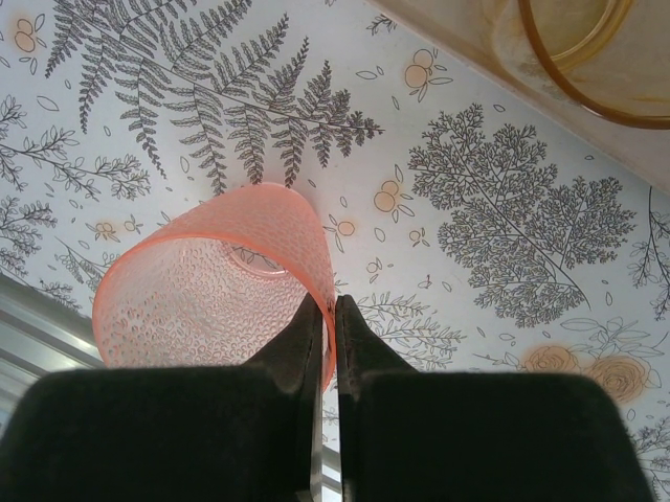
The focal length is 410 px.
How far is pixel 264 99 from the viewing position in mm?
192

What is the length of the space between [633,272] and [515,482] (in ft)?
0.772

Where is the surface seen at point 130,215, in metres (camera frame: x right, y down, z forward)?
(-0.111, -0.018, 0.219)

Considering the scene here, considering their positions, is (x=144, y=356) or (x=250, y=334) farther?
(x=250, y=334)

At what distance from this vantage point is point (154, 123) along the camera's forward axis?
19.9cm

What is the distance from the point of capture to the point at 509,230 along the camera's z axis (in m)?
0.210

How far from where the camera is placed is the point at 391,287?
0.746 ft

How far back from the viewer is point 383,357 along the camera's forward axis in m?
0.088

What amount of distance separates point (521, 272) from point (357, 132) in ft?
0.376

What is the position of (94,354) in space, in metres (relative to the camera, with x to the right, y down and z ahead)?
(-0.153, 0.066, 0.258)

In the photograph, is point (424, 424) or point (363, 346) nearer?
point (424, 424)

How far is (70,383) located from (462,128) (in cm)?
18.9

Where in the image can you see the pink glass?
(204, 289)

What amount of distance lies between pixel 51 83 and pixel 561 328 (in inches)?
11.56

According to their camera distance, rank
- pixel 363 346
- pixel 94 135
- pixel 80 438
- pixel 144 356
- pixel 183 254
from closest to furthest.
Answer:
pixel 80 438 → pixel 363 346 → pixel 144 356 → pixel 183 254 → pixel 94 135

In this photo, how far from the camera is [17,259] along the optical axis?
0.768ft

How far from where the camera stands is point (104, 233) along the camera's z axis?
0.224m

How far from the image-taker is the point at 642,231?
0.678ft
